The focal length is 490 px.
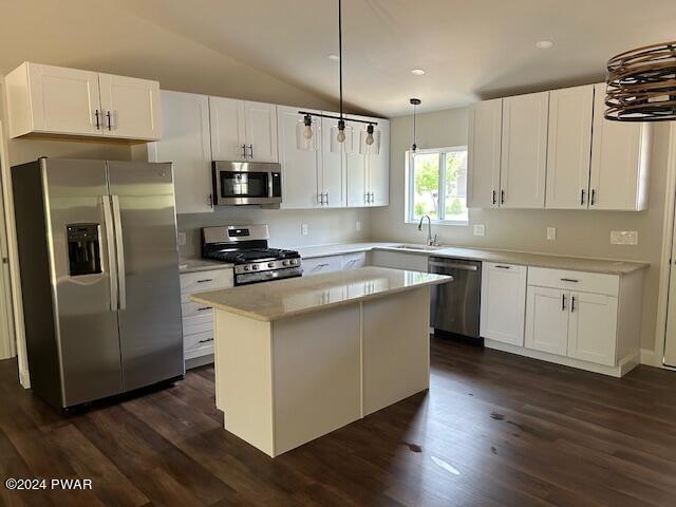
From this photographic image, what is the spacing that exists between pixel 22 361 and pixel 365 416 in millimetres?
2912

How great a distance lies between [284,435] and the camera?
2.98 m

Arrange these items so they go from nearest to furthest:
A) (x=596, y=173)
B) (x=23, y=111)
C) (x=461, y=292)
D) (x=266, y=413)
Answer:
(x=266, y=413) → (x=23, y=111) → (x=596, y=173) → (x=461, y=292)

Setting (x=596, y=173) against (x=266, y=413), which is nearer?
(x=266, y=413)

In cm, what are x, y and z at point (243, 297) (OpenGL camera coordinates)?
(-60, -28, -309)

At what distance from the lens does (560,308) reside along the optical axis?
434 centimetres

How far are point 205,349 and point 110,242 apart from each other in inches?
54.9

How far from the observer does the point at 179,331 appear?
13.3ft

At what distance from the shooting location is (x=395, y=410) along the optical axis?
3566 mm

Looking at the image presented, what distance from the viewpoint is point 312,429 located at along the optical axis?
3.14 m

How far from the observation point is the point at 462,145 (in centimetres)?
559

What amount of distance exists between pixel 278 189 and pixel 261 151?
1.39ft

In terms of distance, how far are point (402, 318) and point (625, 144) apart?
7.88ft

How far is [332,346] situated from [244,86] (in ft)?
10.8

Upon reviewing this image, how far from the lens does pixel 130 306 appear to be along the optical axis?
147 inches

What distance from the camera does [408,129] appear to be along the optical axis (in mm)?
6168

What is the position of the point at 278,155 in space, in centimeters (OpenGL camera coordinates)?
(-63, 104, -520)

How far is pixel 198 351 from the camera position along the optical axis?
4.43 meters

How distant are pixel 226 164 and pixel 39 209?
170cm

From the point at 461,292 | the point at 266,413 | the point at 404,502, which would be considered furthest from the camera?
the point at 461,292

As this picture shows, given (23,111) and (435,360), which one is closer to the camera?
(23,111)

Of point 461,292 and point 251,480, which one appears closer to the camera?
point 251,480

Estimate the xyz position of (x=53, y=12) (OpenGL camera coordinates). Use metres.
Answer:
(-2.24, 1.90, -3.84)
